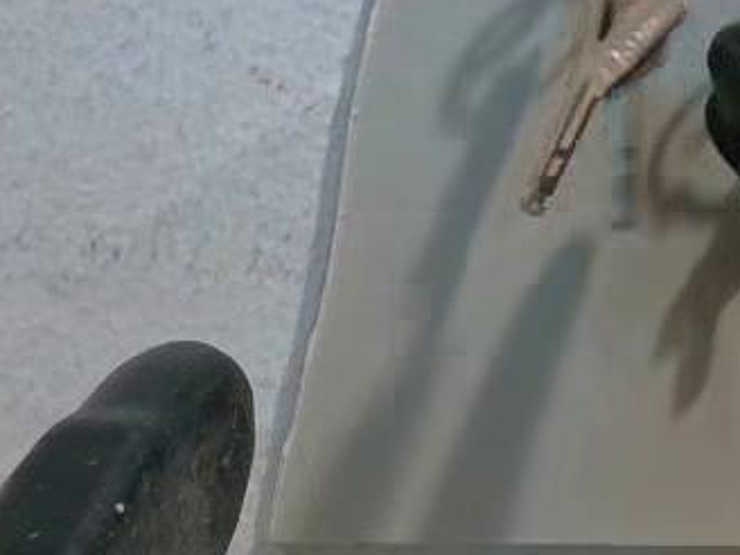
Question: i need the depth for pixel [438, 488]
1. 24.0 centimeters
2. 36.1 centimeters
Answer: 1

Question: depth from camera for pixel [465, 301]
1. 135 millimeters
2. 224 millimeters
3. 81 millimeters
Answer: 2

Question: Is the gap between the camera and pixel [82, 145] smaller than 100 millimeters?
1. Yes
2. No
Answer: 2

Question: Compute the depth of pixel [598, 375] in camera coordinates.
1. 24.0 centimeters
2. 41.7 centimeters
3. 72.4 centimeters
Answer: 1

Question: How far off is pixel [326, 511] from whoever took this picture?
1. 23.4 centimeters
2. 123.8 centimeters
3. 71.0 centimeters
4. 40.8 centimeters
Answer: 1

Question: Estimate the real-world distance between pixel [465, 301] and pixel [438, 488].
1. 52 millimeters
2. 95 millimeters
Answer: 1

